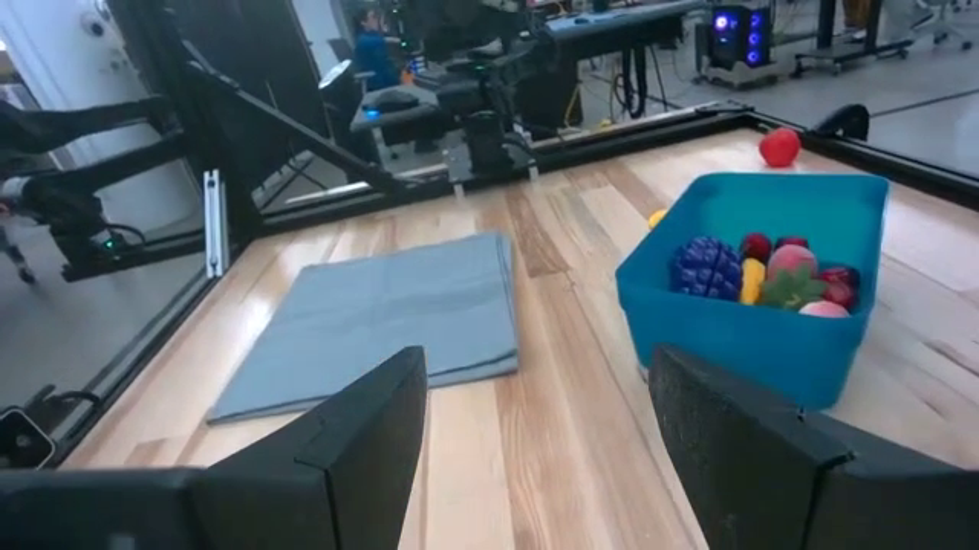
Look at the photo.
What distance is the teal tupperware near (787, 349) from the robot's fingertips? Answer in mm. Tell me briefly.
Approximately 195 mm.
How far is the pink ball near (793, 257) from me, looking through this camera? Answer in mm. Answer in a sentence.
It's 336 mm away.
Find the left/right offset of the pink ball near (793, 257) relative to the tips of the gripper. Answer in mm. Tell me briefly.
Should be 196 mm to the right.
